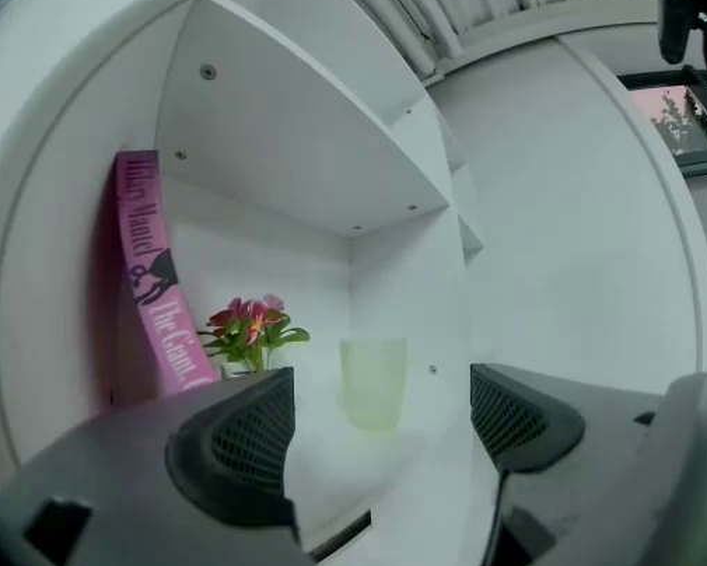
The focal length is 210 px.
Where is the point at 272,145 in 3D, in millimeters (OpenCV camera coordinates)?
(-90, -145, 196)

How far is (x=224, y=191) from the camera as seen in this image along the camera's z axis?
10.77 inches

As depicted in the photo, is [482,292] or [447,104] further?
[447,104]

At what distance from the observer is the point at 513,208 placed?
0.58 meters

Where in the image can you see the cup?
(371, 385)

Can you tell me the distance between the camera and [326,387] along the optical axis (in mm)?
384

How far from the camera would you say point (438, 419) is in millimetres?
302

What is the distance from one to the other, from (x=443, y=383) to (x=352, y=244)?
0.32m

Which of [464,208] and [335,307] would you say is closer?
[335,307]

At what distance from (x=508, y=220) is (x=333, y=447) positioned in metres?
0.83

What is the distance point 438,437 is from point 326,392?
0.22m

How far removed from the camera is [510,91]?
57.5 centimetres

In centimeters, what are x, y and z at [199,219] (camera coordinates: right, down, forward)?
(-21.3, -8.3, 25.5)

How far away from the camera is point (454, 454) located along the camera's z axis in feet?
0.90

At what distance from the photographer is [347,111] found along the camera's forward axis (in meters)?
0.16

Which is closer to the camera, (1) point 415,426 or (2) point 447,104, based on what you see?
(1) point 415,426

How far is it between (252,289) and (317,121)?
24.0 cm

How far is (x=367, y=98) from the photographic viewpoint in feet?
1.24
